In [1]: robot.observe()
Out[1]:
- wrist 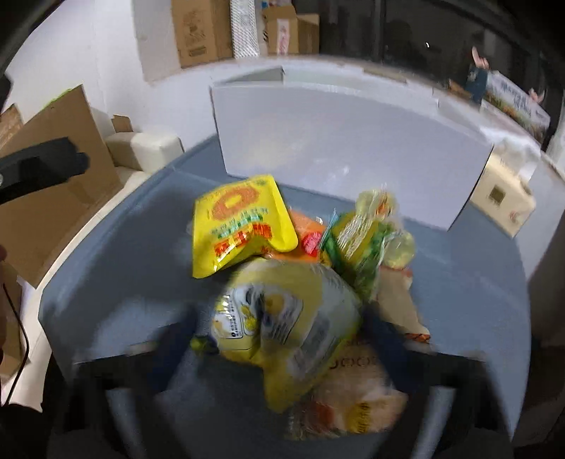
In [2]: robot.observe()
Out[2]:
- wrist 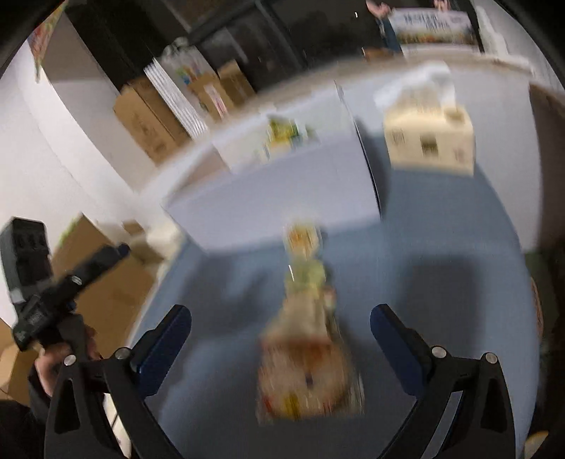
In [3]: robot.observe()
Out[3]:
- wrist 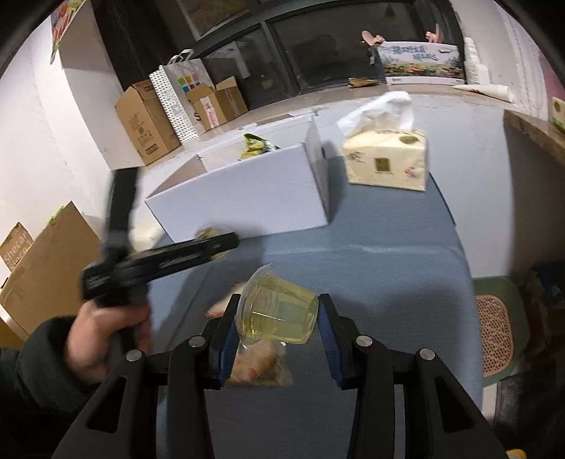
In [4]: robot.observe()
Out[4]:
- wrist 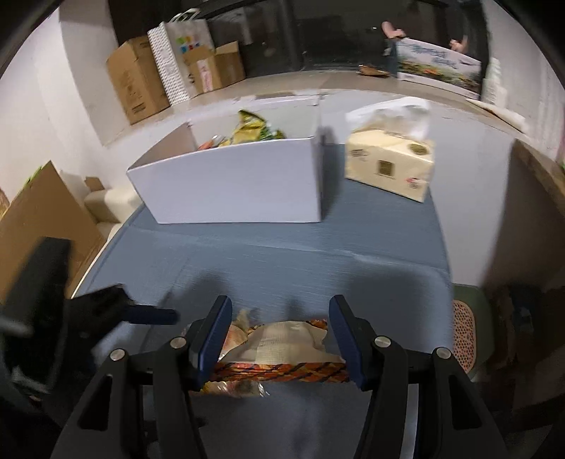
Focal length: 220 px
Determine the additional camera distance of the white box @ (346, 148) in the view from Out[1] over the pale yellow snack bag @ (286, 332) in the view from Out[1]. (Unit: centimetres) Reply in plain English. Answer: The gap is 9.7 cm.
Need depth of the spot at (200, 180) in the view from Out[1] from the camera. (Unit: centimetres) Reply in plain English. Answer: Maybe 26.2 cm.
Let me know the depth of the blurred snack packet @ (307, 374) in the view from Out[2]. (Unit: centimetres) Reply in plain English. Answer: It's 14.9 cm away.
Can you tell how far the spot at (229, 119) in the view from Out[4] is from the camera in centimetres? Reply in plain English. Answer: Approximately 37.5 cm.
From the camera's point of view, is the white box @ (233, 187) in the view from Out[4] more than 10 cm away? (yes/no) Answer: yes
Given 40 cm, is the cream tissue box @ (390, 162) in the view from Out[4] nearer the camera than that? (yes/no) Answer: yes
